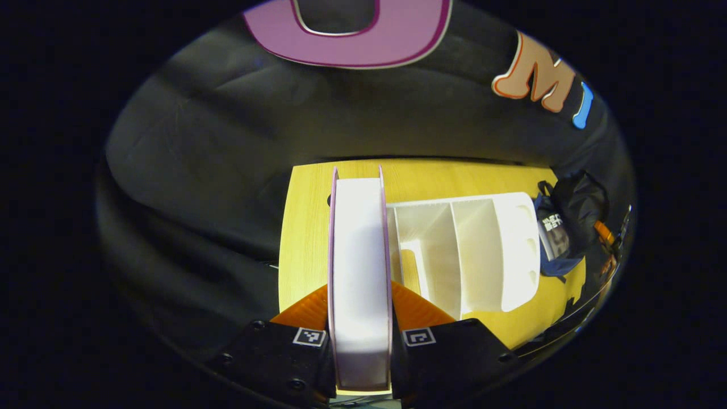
Query: Checking: how far is the surface at (x=479, y=165) from my camera right now? Measure in inches. Roughly is fine. Spell it out.
Result: Twenty inches.
Query: Which of these two is further from the camera: the surface at (x=222, y=219), the surface at (x=459, y=125)?
Result: The surface at (x=222, y=219).
Query: Depth order question: does the surface at (x=479, y=151) come after the surface at (x=325, y=289) going away from the camera? Write 1 for yes and 0 for no.
Result: 1
Query: Give an estimate of the distance between the surface at (x=459, y=125) and the surface at (x=216, y=241). Measure in inches. Roughly is fine. Spell it out.
Result: Twenty-eight inches.
Query: Need depth of the surface at (x=332, y=268) from the camera. Measure in inches. Roughly is fine. Spell it out.
Result: Four inches.
Query: How far does the camera sit from the surface at (x=216, y=241)? Measure in inches. Roughly is fine. Spell it out.
Result: Fifteen inches.
Query: The surface at (x=479, y=151) from the surface at (x=222, y=219), distance? Measure in inches. Roughly is fine. Spell it out.
Result: Twenty-nine inches.
